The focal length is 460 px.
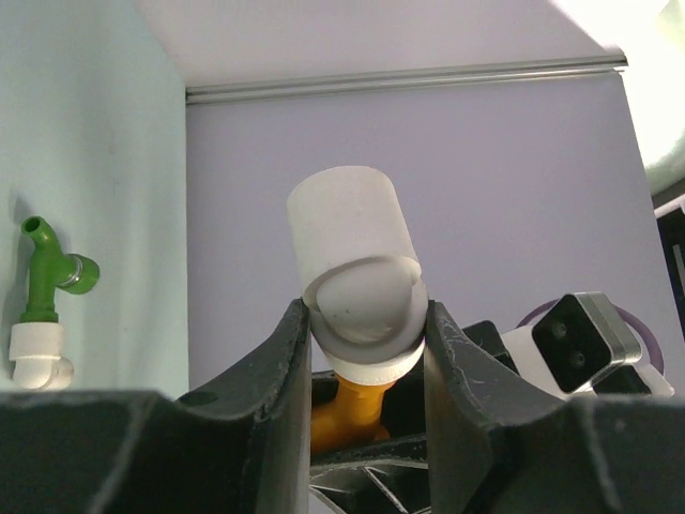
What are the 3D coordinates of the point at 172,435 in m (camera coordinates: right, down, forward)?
(-0.015, 0.016, 0.043)

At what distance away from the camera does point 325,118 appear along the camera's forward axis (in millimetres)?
988

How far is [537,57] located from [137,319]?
0.94 meters

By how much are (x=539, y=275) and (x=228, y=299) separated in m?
0.61

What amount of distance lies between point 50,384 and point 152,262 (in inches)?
12.45

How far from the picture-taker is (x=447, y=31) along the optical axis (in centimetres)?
87.4

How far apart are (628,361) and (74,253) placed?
52.5cm

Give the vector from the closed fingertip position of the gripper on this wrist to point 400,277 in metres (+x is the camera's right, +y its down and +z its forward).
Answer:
(0.005, -0.013, -0.028)

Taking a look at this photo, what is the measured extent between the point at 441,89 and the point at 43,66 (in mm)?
742

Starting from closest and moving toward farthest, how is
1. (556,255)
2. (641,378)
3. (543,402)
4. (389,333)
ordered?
(543,402) → (389,333) → (641,378) → (556,255)

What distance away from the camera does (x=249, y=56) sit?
89.6 cm

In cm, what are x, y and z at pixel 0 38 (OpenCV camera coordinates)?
(-30.5, -19.6, 43.8)

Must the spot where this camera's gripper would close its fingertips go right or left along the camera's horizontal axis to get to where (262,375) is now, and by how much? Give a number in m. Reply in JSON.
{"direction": "left", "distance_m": 0.026}

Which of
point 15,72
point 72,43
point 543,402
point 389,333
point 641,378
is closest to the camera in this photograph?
point 543,402

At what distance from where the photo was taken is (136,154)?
2.254 feet

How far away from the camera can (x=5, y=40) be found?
0.44 m

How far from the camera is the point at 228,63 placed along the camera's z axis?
91.6 cm

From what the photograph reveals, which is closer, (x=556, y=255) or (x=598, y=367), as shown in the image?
(x=598, y=367)

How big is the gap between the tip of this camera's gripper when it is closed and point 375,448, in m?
0.07

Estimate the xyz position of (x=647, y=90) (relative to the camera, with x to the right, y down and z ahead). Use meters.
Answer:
(1.020, -0.558, 1.447)

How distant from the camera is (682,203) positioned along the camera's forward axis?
213.6 centimetres

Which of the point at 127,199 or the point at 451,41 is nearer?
the point at 127,199

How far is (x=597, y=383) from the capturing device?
0.22 meters

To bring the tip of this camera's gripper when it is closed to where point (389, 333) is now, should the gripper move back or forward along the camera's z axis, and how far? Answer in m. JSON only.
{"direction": "back", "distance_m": 0.025}

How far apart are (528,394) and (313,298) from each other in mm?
64

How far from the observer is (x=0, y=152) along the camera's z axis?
0.42 meters

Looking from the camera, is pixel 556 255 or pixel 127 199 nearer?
pixel 127 199
